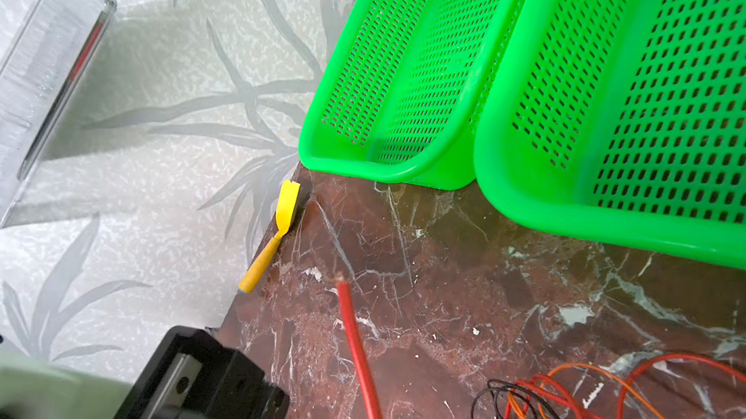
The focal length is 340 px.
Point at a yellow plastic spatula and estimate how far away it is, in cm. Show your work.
Pixel: (290, 188)
Endpoints: (248, 292), (296, 182)
Apparent span = √((296 − 248)² + (292 − 182)²) = 120 px
True span ≈ 19.6 cm
Depth = focal length × true span / apparent span = 340 × 19.6 / 120 = 55.5 cm
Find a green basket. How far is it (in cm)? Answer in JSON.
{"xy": [671, 131], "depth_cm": 23.1}
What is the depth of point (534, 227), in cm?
18.8
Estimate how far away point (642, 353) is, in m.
0.21
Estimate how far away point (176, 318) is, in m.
0.68
